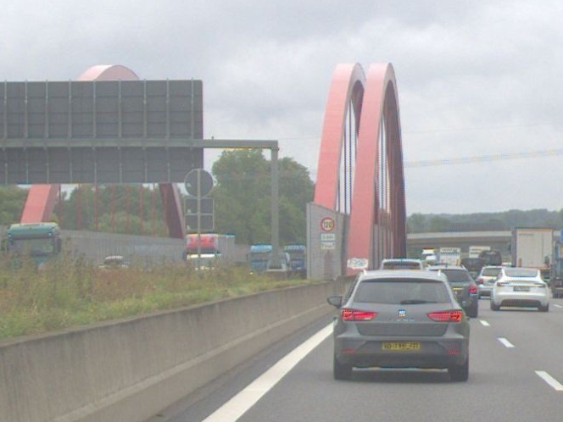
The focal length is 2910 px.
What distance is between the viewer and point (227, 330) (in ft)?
119

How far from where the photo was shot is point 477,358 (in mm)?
34386

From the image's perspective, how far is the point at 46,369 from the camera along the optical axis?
19648 mm

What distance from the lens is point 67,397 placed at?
67.1ft

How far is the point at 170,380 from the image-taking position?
28.2 metres

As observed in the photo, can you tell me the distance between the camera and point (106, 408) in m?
22.8

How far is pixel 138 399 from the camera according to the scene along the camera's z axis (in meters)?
25.1

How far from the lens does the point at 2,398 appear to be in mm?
17452

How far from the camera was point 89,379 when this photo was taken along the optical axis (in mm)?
21893

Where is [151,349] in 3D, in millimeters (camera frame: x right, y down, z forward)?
(-1199, 1263, 26777)

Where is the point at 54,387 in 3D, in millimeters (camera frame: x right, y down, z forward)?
(-1552, 1205, 19978)

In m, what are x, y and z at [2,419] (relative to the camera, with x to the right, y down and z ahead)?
(-1.66, 1.23, 17.40)
